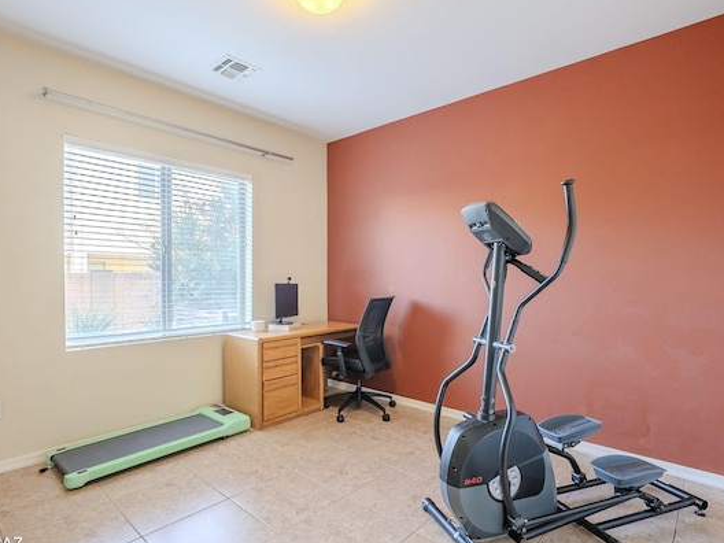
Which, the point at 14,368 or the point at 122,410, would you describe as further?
the point at 122,410

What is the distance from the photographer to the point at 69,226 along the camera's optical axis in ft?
8.61

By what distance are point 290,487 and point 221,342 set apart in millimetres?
1607

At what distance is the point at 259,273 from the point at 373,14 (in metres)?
2.36

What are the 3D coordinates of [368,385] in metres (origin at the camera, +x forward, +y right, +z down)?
(4.10, 0.05, 1.19)

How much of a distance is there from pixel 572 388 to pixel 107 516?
9.79 feet

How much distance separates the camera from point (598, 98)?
2820mm

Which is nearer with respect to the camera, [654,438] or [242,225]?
[654,438]

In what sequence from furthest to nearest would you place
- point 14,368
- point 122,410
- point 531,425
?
1. point 122,410
2. point 14,368
3. point 531,425

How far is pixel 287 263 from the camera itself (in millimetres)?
4055

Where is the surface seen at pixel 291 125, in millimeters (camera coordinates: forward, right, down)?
(3955, -719, -1466)

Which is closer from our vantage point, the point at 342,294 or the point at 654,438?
the point at 654,438

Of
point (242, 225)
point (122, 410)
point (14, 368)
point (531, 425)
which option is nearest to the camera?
point (531, 425)

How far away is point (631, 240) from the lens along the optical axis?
270 cm

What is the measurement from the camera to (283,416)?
3.27 meters

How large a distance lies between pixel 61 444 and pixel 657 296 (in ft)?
13.1

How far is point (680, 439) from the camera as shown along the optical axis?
2.52 m

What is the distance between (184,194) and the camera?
327 centimetres

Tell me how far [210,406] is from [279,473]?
3.91ft

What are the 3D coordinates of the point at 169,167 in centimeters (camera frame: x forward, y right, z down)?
(317, -159, -85)

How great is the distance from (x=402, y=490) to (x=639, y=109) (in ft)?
9.25

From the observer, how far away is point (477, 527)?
5.69 ft

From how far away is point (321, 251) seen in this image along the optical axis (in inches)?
174
